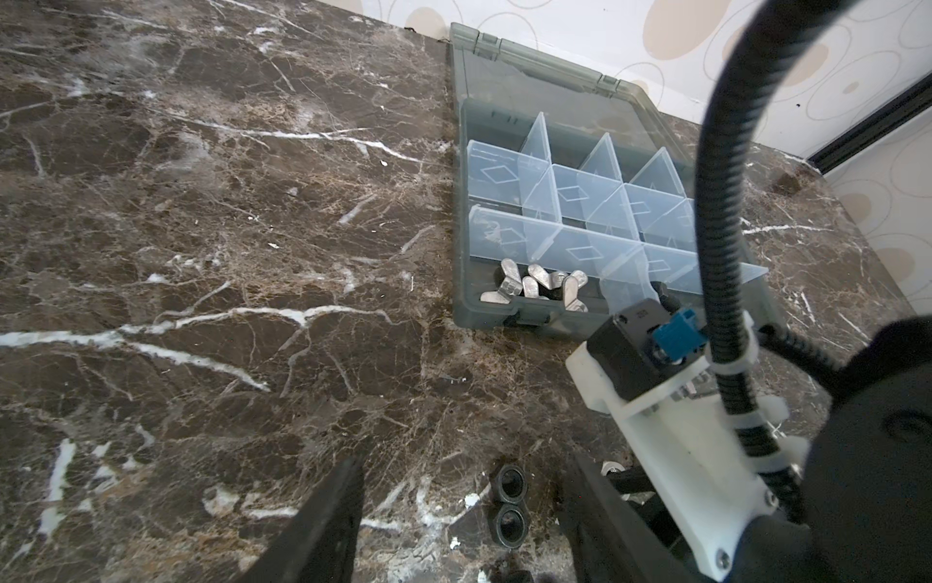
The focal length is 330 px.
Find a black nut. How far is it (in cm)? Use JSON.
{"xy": [506, 517], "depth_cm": 20.2}
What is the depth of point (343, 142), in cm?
30.0
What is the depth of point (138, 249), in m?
0.212
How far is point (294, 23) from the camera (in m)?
0.352
